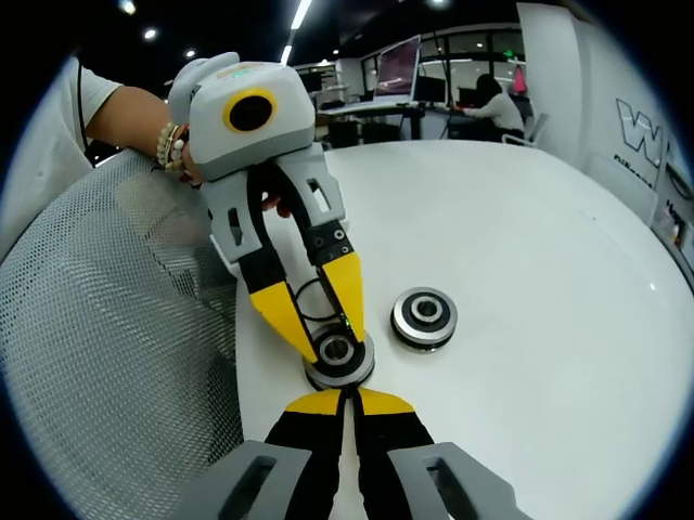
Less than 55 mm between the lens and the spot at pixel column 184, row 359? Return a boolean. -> false
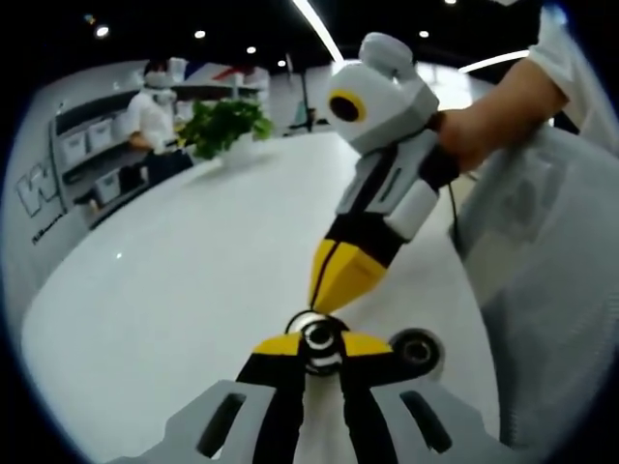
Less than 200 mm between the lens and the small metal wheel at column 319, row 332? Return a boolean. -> true
